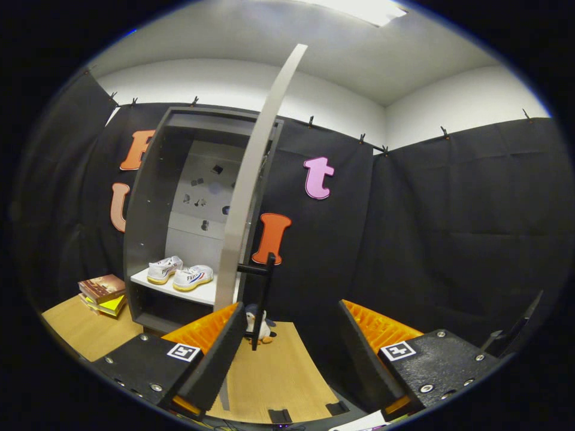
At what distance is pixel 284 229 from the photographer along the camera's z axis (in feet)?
2.913

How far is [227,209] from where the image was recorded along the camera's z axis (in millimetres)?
752

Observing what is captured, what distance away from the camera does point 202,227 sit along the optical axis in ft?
2.385

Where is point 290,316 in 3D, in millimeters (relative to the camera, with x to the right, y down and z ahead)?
(12, 603, 893)

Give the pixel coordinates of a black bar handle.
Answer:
(263, 296)

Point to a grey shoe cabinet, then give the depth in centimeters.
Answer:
[147, 197], 49.0 centimeters

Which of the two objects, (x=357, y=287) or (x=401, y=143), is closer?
(x=357, y=287)

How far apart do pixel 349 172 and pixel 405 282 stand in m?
0.679

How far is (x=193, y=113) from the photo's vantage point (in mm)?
439

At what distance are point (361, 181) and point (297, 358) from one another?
0.999 m

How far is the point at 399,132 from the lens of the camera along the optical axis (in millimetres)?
1295

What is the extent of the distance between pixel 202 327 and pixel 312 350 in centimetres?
122.0

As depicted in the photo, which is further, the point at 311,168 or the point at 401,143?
the point at 401,143

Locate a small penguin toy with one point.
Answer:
(259, 327)

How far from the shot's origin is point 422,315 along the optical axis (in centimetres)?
54.8

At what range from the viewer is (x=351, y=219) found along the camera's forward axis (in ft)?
3.162

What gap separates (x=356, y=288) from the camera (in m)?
0.958

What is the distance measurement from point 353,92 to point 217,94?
1.185 meters

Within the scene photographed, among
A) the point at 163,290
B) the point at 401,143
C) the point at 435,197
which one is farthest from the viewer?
the point at 401,143

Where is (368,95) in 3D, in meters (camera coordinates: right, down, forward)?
(0.764, -1.352, 1.439)
